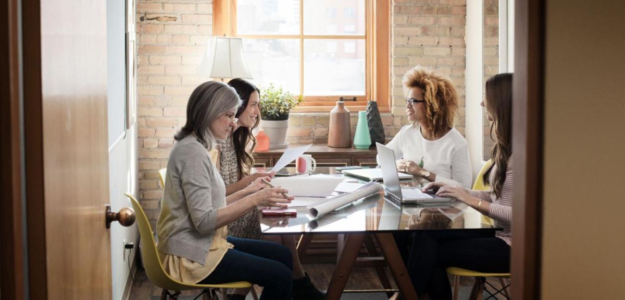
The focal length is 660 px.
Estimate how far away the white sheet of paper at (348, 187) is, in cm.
310.9
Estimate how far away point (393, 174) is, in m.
2.82
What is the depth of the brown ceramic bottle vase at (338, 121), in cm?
468.8
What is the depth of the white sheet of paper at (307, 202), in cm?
280.9
